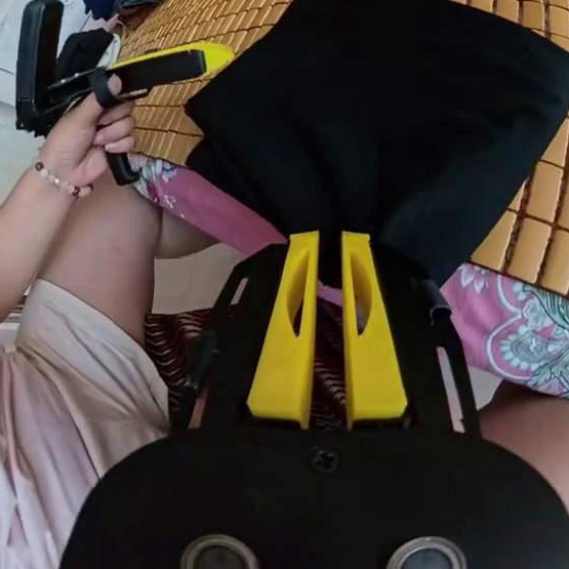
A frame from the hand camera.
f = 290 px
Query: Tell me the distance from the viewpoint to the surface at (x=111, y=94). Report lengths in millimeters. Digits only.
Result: 191
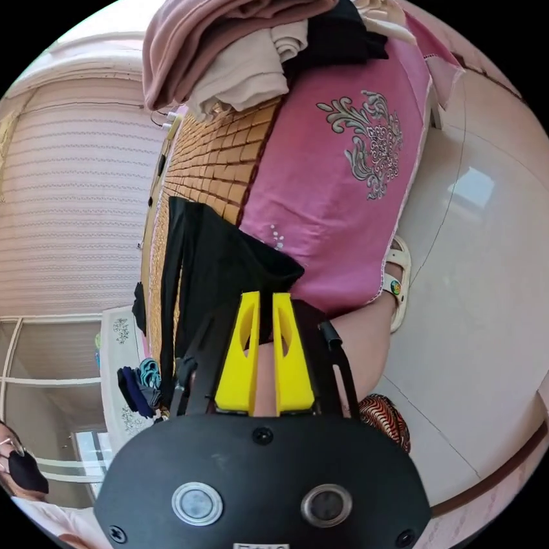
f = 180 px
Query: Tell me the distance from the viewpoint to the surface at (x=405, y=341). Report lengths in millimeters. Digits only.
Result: 469
